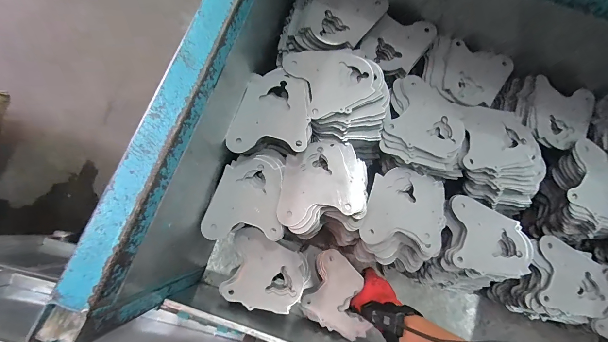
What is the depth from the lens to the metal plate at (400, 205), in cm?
51.2
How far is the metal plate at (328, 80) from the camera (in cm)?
50.8
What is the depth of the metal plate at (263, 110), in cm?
48.8
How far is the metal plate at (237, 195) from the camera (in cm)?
49.2
